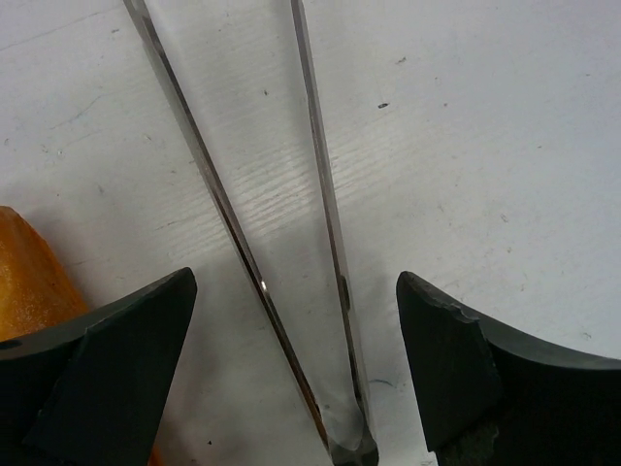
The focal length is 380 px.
**How far apart are the jaw tips and the glossy orange loaf at pixel column 40, row 298? Report lengths in m. Number only.**
0.087

